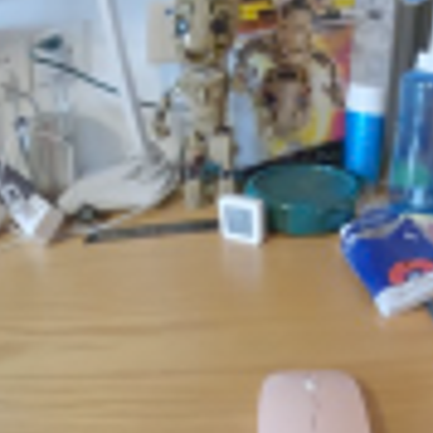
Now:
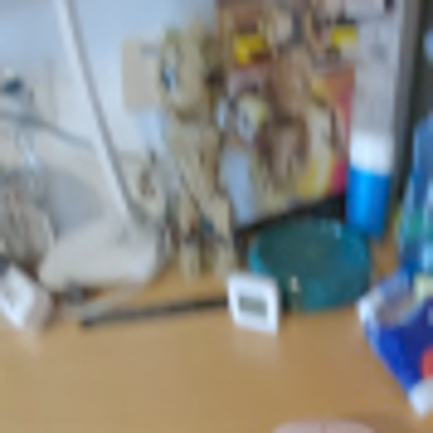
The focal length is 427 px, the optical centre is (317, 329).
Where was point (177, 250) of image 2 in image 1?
[183, 181]
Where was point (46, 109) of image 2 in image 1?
[81, 63]
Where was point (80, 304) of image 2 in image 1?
[89, 223]
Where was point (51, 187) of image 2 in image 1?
[79, 130]
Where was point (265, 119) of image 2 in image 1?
[270, 71]
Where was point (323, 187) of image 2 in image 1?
[323, 135]
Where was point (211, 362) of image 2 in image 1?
[195, 266]
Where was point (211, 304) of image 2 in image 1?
[207, 224]
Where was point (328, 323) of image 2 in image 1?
[312, 244]
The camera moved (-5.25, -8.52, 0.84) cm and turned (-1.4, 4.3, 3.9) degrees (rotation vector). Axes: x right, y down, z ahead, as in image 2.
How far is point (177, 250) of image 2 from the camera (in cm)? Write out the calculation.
In image 1: (183, 181)
Lens distortion: too large to triangulate
Depth ≈ 44.3 cm
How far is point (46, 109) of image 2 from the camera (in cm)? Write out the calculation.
In image 1: (81, 63)
Lens distortion: too large to triangulate
Depth ≈ 38.1 cm
